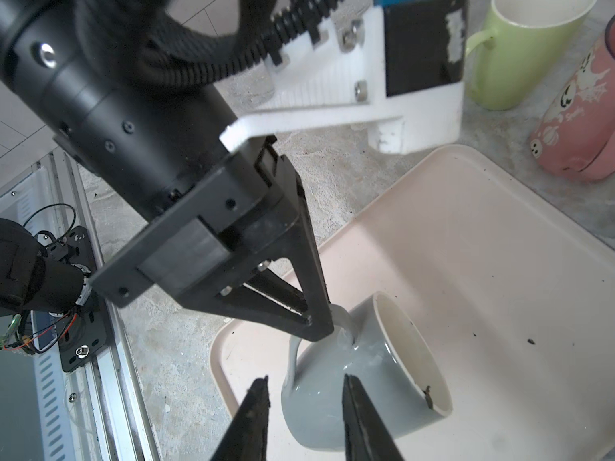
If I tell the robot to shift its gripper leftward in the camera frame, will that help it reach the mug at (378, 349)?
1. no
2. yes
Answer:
1. no
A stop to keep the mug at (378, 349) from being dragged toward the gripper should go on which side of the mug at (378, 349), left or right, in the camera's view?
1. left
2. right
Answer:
1. left
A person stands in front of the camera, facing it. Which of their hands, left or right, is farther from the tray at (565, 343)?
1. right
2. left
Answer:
1. right
